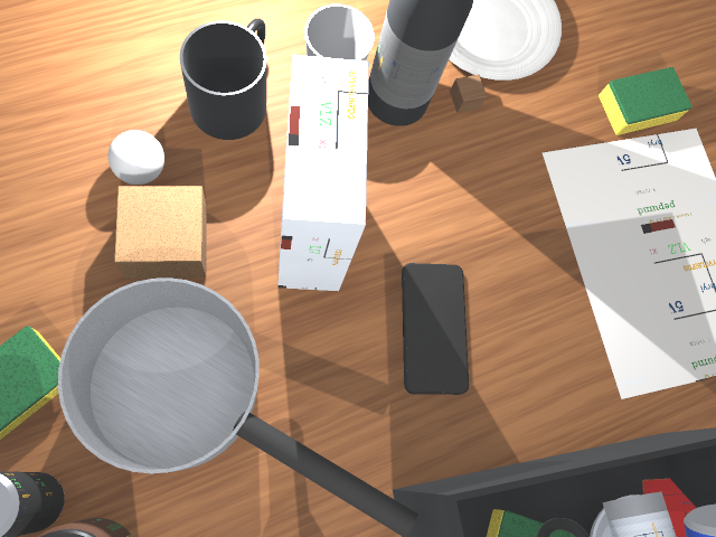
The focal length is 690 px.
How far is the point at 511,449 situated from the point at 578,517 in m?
0.094

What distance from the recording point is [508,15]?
0.867 metres

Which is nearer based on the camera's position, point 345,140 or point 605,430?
point 345,140

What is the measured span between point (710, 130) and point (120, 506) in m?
0.805

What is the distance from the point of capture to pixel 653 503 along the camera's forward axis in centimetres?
56.2

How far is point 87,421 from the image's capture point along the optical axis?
2.080 feet

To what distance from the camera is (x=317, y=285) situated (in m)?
0.719

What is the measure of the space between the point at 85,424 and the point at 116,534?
0.100m

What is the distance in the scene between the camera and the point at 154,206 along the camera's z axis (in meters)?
0.678

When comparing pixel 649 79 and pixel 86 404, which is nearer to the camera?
pixel 86 404

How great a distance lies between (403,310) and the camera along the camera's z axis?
2.412ft

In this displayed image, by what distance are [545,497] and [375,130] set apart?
441mm

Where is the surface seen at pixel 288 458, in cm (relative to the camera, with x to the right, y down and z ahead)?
(-5.9, 16.1, 58.4)

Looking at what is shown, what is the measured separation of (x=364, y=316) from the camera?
0.734m

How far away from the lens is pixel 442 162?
799 millimetres

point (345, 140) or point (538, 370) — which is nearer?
point (345, 140)

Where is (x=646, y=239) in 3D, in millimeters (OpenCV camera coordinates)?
(337, -33, 805)

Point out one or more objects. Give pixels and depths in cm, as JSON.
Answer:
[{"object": "pot", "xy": [184, 391], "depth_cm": 68.4}, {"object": "sponge", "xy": [644, 101], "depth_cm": 82.0}, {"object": "box", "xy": [161, 232], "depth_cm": 67.2}, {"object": "phone", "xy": [434, 329], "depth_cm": 73.2}]
